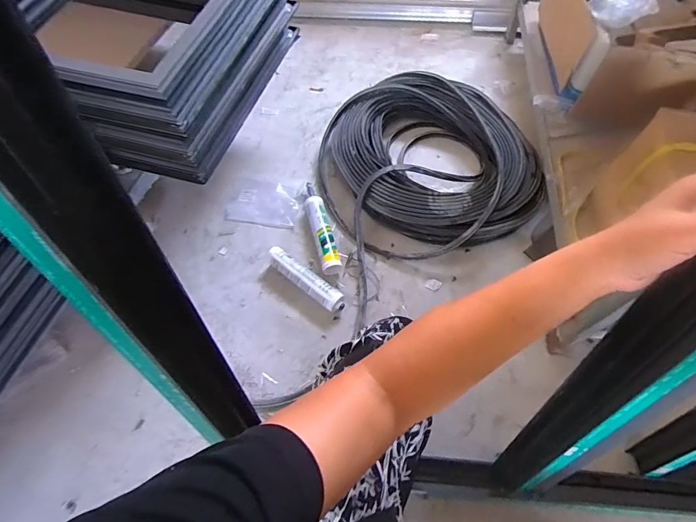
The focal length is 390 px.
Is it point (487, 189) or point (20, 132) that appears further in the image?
point (487, 189)

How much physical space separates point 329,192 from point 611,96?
2.512 ft

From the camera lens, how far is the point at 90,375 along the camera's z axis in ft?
3.202

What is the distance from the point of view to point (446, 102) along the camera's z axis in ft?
3.759

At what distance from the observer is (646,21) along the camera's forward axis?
0.947m

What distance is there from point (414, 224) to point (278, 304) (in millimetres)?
394

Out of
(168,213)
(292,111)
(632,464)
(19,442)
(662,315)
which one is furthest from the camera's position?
(292,111)

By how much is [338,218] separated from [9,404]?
819 mm

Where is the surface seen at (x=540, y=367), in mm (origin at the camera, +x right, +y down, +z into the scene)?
(450, 249, 876)

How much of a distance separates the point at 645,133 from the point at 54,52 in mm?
1167

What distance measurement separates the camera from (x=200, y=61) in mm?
779

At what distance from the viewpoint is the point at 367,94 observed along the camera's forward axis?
1.201 meters

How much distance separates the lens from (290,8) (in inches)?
40.54

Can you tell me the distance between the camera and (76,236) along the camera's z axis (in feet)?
1.020

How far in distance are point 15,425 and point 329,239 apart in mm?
776

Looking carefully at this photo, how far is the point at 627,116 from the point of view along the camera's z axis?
91.1cm

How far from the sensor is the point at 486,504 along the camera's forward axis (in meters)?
0.751

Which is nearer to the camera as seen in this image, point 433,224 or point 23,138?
point 23,138

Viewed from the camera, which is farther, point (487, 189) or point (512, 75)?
point (512, 75)

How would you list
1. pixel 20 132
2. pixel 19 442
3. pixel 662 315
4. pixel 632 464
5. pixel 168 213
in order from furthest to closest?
pixel 168 213 → pixel 19 442 → pixel 632 464 → pixel 662 315 → pixel 20 132

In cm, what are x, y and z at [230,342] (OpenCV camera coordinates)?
(-27.1, 19.2, 97.1)

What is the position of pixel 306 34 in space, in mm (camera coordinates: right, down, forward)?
(-143, -828, 1470)

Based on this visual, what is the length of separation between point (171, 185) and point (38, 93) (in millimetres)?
947
